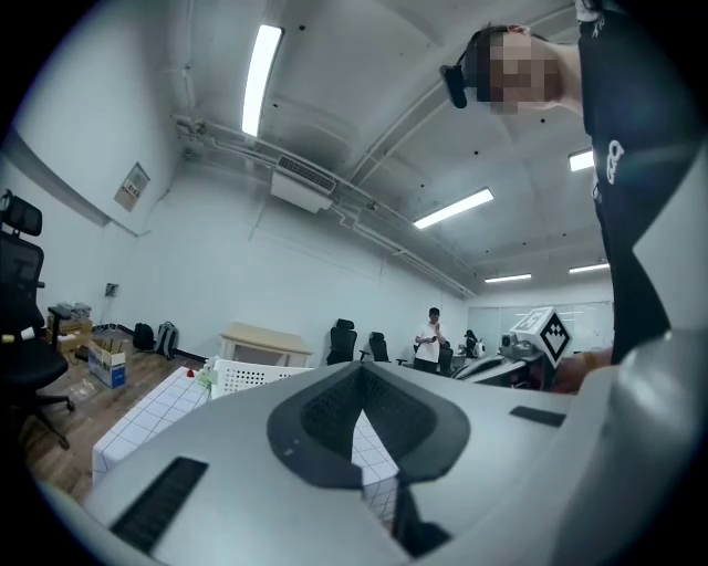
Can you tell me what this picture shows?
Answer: A wide fisheye view past a gripper shows a white-walled room with a table under a grid-patterned cover, office chairs, a person leaning in close at the upper right and others in the background.
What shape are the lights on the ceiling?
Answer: They are long, narrow rectangles.
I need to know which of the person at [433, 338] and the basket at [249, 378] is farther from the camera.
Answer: The person
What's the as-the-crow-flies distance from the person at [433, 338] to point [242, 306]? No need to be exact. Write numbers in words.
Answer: Ten feet
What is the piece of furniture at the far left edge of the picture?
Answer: A black office chair
